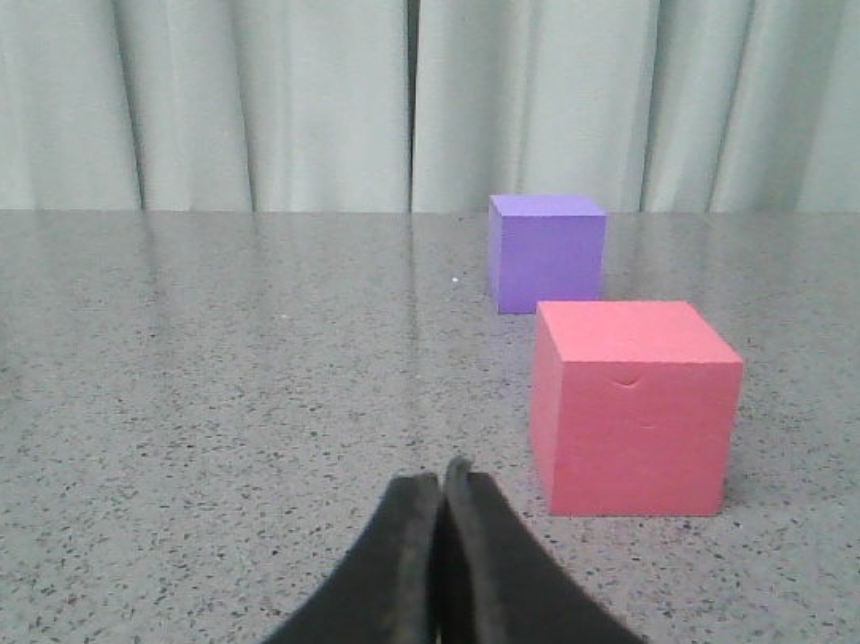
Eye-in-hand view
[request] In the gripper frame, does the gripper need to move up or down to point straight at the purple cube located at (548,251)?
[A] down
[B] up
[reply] A
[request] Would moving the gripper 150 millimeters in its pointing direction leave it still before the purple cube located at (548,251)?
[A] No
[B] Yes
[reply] B
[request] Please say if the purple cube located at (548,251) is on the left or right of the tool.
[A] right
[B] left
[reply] A
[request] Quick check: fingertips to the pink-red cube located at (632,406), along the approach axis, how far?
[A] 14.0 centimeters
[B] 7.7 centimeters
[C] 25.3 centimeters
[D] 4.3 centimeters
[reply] A
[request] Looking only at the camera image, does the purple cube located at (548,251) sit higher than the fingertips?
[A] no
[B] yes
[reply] B
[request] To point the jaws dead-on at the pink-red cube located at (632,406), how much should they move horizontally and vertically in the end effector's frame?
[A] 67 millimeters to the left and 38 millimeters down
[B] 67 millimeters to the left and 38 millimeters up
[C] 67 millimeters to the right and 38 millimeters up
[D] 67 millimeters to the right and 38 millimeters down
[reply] D
